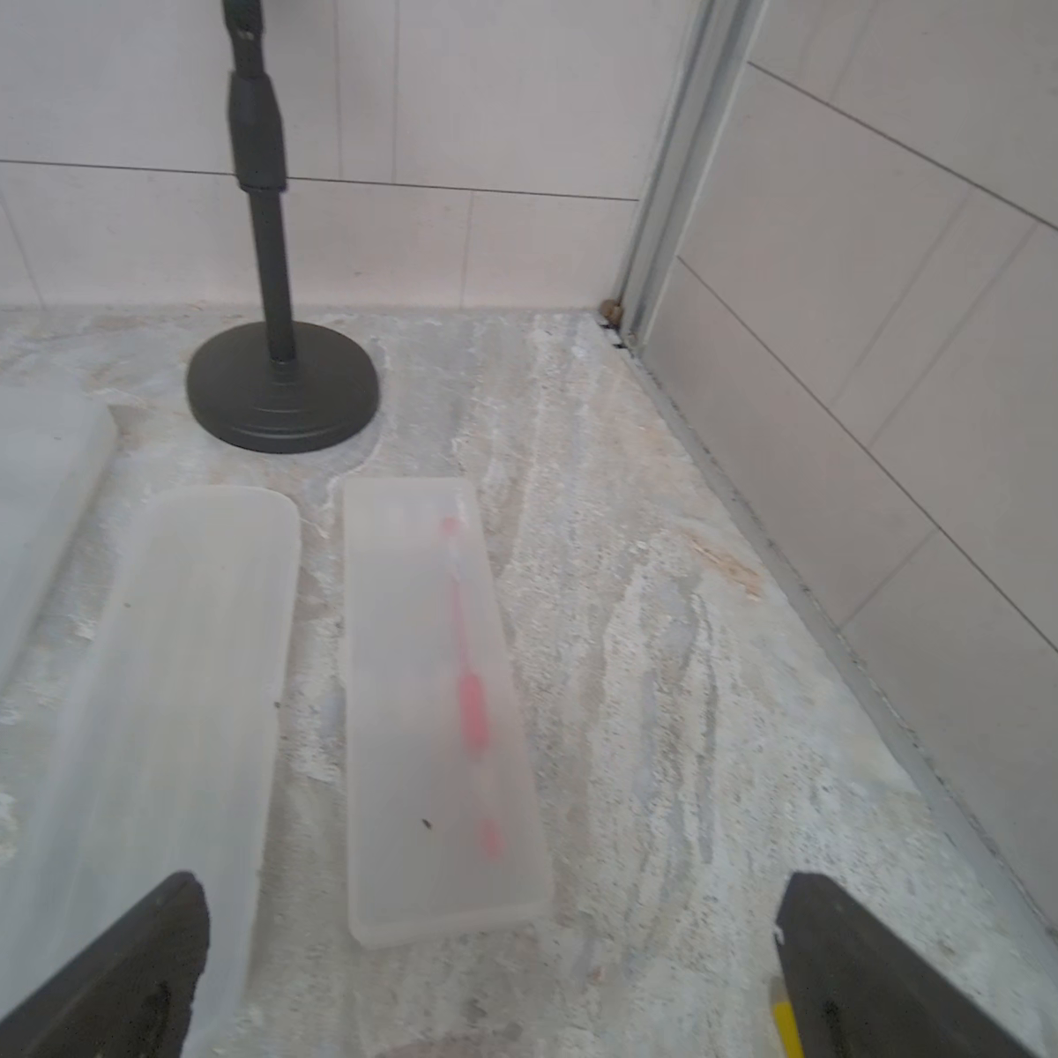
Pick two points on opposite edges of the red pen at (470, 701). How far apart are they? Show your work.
True size ≈ 14.7 cm
Edges: (445, 519), (493, 858)
Apparent size = √((493 − 445)² + (858 − 519)²) = 342 px
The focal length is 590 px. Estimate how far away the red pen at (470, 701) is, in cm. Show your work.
Distance = focal length × true size / apparent size = 590 × 14.7 / 342 = 25.4 cm
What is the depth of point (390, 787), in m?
0.227
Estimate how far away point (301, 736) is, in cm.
23.8
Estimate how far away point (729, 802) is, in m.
0.252
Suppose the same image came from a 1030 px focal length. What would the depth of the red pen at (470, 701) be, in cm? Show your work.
Distance = focal length × true size / apparent size = 1030 × 14.7 / 342 = 44.3 cm
